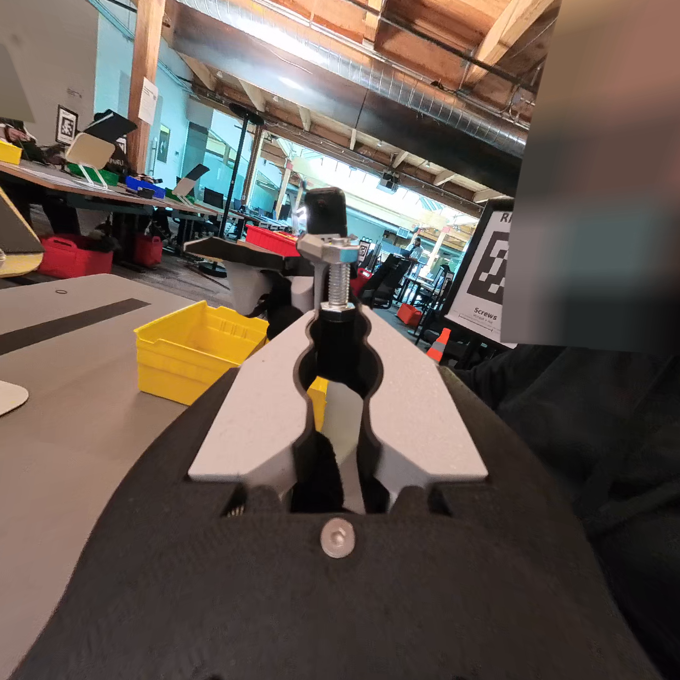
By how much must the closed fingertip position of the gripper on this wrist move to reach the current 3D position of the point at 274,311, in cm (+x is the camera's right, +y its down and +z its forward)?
(-6.6, -1.3, 13.5)

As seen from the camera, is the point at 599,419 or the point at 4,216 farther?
the point at 4,216

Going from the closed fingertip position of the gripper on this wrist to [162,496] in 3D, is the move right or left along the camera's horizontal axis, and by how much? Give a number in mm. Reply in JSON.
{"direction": "left", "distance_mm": 37}

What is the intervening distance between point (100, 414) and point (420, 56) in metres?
4.57

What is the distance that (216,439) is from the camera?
71 millimetres

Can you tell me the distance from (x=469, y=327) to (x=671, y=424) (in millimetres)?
487

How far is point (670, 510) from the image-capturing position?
18.9cm

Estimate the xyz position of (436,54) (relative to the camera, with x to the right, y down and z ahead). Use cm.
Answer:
(107.1, -318.6, 317.9)

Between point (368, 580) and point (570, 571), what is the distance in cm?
3.5

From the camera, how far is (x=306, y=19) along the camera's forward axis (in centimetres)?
295.0

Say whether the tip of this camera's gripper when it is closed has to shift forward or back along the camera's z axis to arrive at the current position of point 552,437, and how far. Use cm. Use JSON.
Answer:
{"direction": "forward", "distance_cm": 13.3}

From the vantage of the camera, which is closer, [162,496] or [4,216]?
[162,496]

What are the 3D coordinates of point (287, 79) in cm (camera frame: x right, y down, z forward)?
(-66.3, -329.0, 359.8)

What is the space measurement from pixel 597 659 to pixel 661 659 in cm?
25.0

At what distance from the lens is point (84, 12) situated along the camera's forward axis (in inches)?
163.46

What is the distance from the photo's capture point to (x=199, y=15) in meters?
3.39

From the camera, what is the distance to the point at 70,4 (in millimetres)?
4015

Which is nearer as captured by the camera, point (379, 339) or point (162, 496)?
point (162, 496)

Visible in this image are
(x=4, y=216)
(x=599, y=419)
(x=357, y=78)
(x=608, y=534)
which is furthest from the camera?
(x=357, y=78)

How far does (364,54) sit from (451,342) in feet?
10.62

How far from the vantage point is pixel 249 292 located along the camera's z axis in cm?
25.9

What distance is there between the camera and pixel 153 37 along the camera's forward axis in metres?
3.31

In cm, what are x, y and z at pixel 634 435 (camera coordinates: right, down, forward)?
(23.6, 7.6, 22.8)

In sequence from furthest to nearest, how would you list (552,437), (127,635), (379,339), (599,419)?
(552,437), (599,419), (379,339), (127,635)

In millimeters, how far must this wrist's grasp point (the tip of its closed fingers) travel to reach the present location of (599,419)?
272

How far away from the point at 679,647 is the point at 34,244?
66.4 cm

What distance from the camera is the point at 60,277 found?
7.251ft
